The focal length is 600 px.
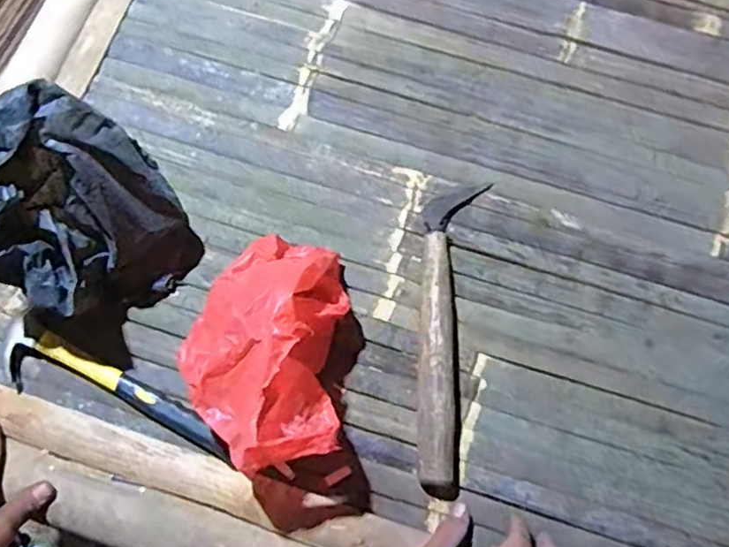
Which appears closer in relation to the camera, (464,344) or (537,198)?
(464,344)

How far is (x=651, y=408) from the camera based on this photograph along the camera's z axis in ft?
2.10

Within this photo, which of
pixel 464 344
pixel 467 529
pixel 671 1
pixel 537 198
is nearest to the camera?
pixel 467 529

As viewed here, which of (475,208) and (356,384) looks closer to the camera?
(356,384)

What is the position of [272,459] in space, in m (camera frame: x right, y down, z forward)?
(-0.076, 0.151, 0.486)

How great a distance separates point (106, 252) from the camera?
0.56m

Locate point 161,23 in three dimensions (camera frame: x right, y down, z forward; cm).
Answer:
(-25.6, -31.4, 72.4)

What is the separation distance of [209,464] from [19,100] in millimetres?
369

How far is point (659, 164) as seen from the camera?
2.462 feet

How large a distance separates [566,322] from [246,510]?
38.3cm

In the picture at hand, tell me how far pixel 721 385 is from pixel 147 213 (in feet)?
1.98

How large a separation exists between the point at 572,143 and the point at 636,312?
0.692 ft

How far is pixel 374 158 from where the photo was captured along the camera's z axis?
70.6cm

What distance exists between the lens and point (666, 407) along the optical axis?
2.112ft

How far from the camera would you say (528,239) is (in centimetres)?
69.5

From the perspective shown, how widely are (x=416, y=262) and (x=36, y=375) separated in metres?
0.42

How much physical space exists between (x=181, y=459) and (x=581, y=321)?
1.448 ft

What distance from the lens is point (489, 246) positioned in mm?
688

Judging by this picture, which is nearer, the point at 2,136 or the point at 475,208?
the point at 2,136

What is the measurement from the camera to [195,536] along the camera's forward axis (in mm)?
554

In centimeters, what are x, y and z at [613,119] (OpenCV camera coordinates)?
(29.6, -18.6, 76.1)

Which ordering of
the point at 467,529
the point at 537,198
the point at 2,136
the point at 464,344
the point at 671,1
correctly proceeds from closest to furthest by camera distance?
the point at 2,136
the point at 467,529
the point at 464,344
the point at 537,198
the point at 671,1

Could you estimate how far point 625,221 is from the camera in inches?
28.40
